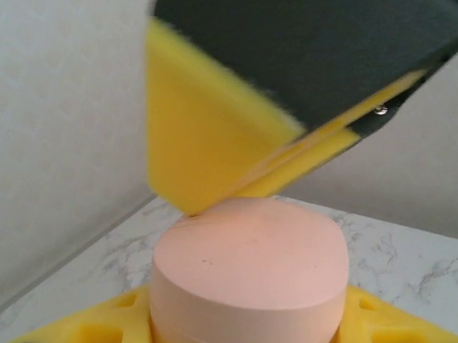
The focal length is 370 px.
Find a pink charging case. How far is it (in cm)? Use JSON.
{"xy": [249, 275], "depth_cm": 6.6}
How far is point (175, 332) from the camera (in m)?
0.064
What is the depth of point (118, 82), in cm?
64.2
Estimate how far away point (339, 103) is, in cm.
6.1
